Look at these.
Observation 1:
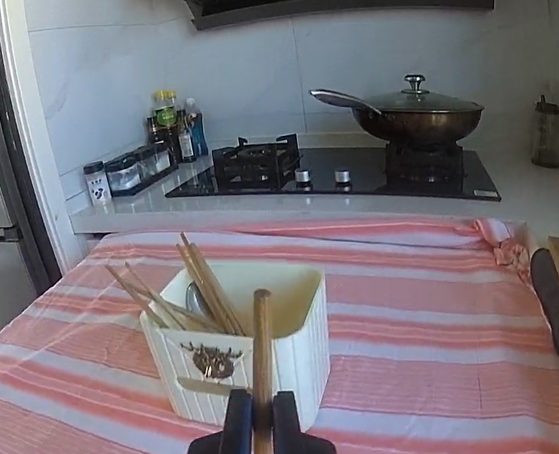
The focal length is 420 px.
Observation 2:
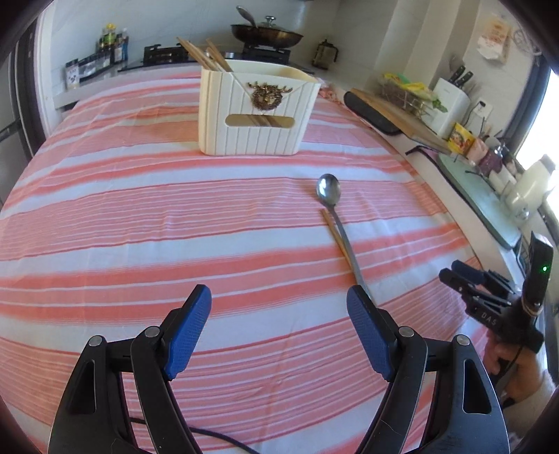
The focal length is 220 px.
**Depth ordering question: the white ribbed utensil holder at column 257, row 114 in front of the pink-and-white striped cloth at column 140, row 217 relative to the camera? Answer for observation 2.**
No.

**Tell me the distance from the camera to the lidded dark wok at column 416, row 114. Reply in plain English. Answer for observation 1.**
It's about 80.4 cm away.

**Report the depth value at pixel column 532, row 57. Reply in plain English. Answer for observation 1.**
I'd say 97.5 cm.

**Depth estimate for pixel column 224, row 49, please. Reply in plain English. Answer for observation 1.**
Maybe 127.3 cm.

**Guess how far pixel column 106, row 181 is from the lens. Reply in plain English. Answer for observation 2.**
The depth is 21.1 cm.

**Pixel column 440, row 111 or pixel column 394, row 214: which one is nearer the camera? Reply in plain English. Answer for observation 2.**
That would be pixel column 394, row 214.

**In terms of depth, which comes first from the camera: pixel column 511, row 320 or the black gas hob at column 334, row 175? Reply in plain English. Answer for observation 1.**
Pixel column 511, row 320 is closer to the camera.

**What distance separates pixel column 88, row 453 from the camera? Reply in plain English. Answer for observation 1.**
That's 35.5 cm.

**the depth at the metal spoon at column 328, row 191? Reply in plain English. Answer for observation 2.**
The metal spoon at column 328, row 191 sits about 26.5 cm away.

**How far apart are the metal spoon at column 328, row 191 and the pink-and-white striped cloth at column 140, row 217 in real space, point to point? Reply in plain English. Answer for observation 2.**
22.5 cm or so.

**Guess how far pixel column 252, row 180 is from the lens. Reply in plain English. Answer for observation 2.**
It's 26.5 cm away.

